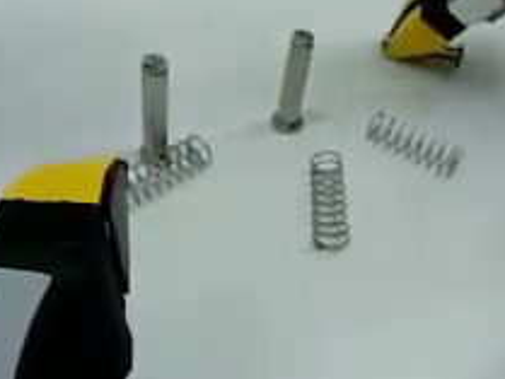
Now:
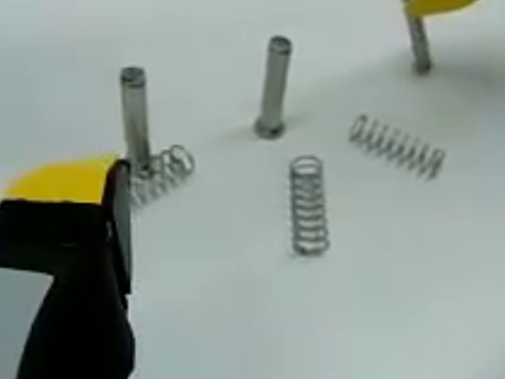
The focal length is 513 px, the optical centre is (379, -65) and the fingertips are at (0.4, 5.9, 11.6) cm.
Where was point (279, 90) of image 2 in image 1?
[299, 84]
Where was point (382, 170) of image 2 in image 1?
[399, 167]
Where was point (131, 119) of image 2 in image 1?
[150, 108]
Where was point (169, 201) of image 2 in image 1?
[184, 192]
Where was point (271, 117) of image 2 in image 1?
[290, 111]
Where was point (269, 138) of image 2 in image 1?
[287, 133]
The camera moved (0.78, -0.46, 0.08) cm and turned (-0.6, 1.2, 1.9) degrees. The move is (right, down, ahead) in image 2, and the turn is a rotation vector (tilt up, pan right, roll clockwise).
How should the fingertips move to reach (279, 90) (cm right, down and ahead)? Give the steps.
In image 1: (299, 84)
Lens distortion: too large to triangulate
Estimated depth ≈ 24.7 cm
Right of the camera ≈ -5.0 cm
Down from the camera ≈ 7.8 cm
Offset = (right, down, depth) - fingertips = (-5.0, 7.8, 24.7) - (0.4, 5.9, 11.6) = (-5.4, 1.9, 13.1) cm
Would closing now pinch that exact spot? no
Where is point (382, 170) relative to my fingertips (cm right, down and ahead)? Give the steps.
In image 1: (399, 167)
Lens distortion: too large to triangulate
Estimated depth ≈ 24.8 cm
Right of the camera ≈ 0.2 cm
Down from the camera ≈ 12.3 cm
Offset = (right, down, depth) - fingertips = (0.2, 12.3, 24.8) - (0.4, 5.9, 11.6) = (-0.2, 6.4, 13.2) cm
Would closing now pinch that exact spot? no
